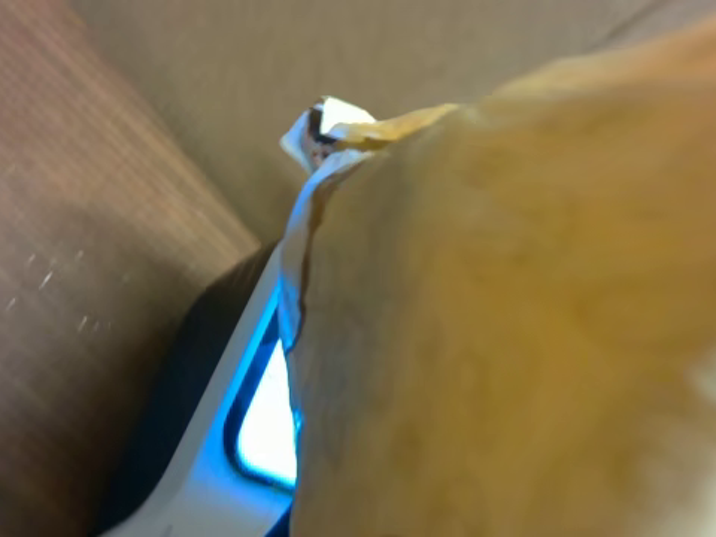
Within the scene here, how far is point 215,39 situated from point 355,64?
0.247ft

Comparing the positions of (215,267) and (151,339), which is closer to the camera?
(151,339)

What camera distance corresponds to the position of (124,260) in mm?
216

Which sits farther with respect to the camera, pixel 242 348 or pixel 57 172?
pixel 57 172

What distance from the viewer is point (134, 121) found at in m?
0.252

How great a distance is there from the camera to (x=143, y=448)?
0.164 metres

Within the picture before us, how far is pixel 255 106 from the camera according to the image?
254 mm

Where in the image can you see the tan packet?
[546, 299]

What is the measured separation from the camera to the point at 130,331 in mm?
204

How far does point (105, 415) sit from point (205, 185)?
0.130 m

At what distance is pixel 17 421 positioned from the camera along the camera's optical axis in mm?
164

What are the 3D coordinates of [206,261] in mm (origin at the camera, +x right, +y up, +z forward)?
(-75, 3, 248)

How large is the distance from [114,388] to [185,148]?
13.6 cm

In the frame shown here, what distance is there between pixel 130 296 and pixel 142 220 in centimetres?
4.0

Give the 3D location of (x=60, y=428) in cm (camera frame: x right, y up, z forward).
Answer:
(-10.1, -5.5, 17.2)

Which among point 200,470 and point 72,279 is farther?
point 72,279

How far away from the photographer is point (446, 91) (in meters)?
0.216

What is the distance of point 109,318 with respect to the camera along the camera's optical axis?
20.0 cm
